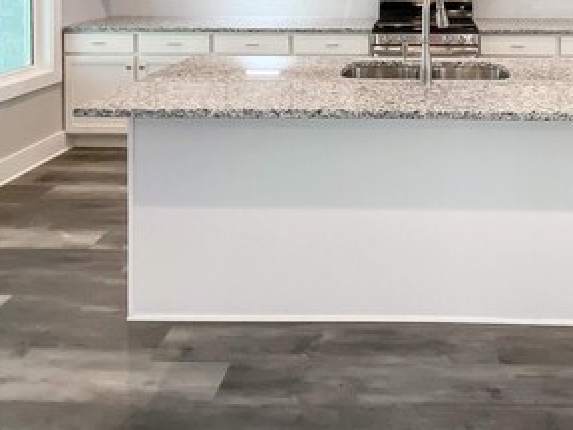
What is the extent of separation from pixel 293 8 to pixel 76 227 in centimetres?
311

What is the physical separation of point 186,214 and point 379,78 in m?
0.96

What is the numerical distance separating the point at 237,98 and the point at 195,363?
0.84 m

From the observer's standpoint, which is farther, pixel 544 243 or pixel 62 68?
pixel 62 68

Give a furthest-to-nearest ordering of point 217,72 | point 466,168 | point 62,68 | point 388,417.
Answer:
1. point 62,68
2. point 217,72
3. point 466,168
4. point 388,417

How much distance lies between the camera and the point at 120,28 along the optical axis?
7.10 m

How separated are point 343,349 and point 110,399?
29.8 inches

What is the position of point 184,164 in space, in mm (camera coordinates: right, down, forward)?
(-340, -172, 3690)

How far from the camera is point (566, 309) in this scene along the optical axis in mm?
3633

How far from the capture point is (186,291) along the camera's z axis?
3.81 m

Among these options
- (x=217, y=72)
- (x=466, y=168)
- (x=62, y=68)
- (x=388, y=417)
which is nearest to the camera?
(x=388, y=417)

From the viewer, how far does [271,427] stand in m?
2.97

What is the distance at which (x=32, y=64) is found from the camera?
697cm

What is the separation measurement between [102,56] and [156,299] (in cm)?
367

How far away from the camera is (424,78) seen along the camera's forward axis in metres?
3.90

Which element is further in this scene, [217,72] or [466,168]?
[217,72]

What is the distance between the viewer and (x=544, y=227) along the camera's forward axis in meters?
3.56

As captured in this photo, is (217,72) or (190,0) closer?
(217,72)

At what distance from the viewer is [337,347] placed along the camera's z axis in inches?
140

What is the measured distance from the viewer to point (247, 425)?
299 centimetres

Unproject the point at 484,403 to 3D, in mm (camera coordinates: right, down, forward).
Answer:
(561, 533, 3060)

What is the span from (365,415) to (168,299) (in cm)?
105

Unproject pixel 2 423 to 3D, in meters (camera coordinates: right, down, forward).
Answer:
(-0.75, 0.56, 3.07)
